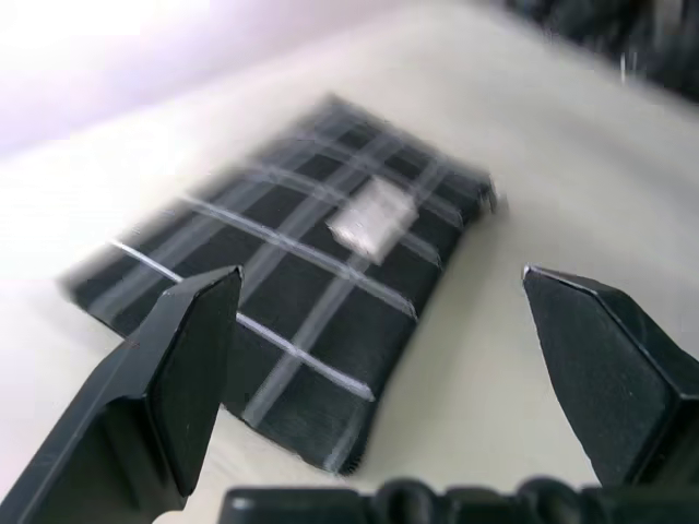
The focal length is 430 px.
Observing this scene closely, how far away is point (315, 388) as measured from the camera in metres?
0.173

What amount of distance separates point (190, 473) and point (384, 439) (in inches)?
4.57

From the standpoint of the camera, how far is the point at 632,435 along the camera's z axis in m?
0.067

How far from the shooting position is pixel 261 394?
0.549 feet

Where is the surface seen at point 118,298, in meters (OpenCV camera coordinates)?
(-0.094, 0.014, 0.173)

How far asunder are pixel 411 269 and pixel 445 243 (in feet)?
0.117

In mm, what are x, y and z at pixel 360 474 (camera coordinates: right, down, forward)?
(4, 80, 162)

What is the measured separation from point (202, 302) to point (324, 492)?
0.136 ft

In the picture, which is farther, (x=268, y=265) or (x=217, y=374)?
(x=268, y=265)

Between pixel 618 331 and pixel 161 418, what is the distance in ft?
0.241

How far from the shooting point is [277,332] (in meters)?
0.185

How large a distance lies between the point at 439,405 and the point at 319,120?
216 millimetres

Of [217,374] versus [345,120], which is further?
[345,120]

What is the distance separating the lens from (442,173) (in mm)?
302

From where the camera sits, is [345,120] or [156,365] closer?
[156,365]

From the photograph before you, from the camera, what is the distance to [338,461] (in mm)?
160

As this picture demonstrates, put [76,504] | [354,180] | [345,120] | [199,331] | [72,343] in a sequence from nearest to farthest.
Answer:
[76,504] → [199,331] → [72,343] → [354,180] → [345,120]

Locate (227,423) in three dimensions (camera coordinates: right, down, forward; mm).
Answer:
(-46, 60, 161)

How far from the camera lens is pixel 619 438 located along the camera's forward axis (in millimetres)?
70

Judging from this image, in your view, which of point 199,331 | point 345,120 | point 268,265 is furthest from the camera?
point 345,120

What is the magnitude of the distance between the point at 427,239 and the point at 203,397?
0.190m

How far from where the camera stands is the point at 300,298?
0.652ft

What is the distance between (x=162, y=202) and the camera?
0.223 meters
